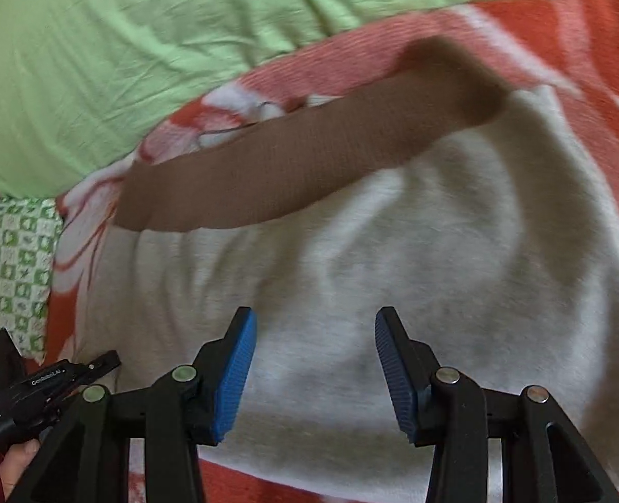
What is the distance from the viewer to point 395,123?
0.195 metres

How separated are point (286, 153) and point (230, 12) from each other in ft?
0.437

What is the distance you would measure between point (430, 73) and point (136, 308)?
31.4 cm

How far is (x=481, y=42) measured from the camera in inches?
6.89

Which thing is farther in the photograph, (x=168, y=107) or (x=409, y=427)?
(x=168, y=107)

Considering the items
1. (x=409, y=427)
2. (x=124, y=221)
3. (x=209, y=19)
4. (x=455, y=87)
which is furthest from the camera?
(x=124, y=221)

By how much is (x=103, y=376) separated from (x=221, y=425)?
26.3 centimetres

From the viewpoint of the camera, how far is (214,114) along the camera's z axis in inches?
11.76

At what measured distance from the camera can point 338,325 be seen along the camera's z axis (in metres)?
0.166

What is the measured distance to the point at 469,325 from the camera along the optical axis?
0.131m

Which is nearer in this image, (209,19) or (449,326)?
(449,326)

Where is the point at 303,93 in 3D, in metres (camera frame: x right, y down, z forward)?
(-0.006, -0.138, 0.253)

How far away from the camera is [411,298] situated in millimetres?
152

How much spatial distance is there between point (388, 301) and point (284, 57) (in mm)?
226

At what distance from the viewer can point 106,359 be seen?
0.819ft

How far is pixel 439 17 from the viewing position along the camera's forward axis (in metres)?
0.180

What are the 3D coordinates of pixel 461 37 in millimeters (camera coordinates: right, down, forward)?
(117, -163, 180)

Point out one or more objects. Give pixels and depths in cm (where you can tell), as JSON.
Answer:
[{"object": "small light grey fleecy garment", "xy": [421, 254], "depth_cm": 15.4}, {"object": "brown waistband", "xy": [308, 157], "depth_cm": 22.6}, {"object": "green-patterned cloth", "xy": [20, 270]}]
